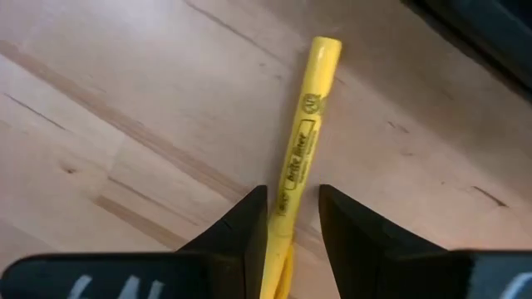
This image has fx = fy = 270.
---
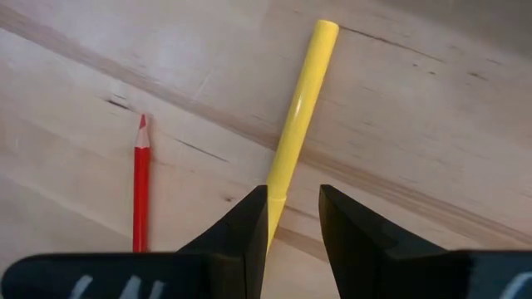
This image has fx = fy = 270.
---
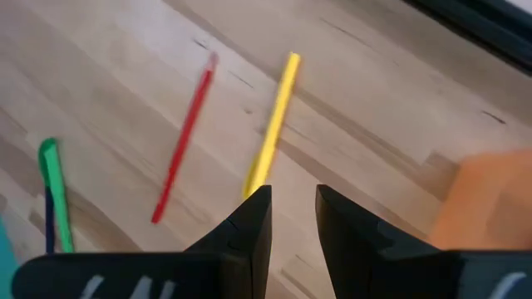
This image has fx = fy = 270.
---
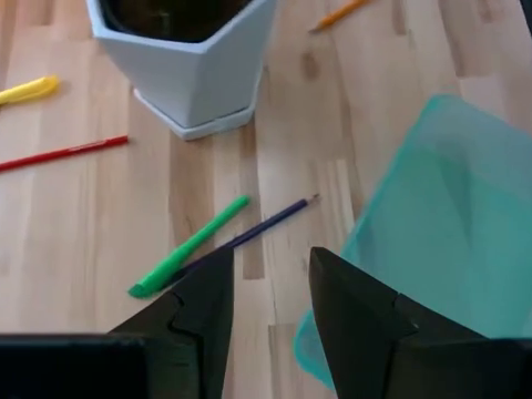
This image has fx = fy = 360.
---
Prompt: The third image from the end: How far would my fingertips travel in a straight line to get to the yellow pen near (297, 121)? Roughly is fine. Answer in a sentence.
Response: The Euclidean distance from the gripper fingertips to the yellow pen near (297, 121) is 3 centimetres.

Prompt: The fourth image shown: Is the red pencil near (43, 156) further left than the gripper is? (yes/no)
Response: yes

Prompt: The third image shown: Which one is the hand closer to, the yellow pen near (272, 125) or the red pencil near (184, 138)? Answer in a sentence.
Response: From the fingertips, the nearer of the yellow pen near (272, 125) and the red pencil near (184, 138) is the yellow pen.

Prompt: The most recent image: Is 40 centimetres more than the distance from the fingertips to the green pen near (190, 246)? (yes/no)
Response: yes

